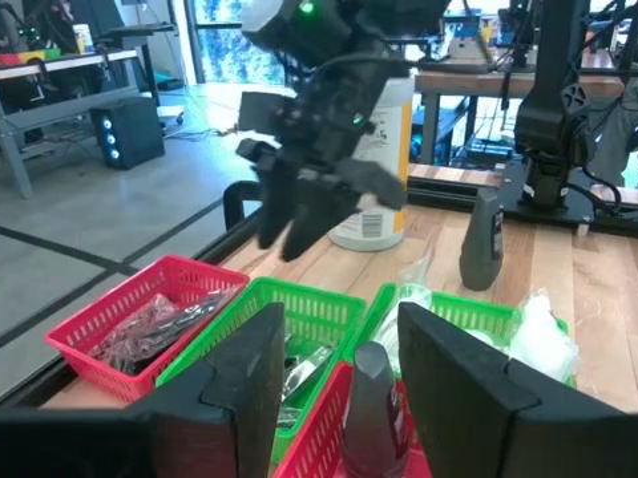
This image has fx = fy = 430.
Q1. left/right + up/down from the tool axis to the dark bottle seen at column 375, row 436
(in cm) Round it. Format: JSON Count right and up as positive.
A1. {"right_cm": 3, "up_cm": -13}

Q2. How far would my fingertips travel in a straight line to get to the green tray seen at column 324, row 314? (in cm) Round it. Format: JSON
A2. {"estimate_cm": 29}

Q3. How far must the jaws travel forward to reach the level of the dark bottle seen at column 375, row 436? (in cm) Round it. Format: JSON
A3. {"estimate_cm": 10}

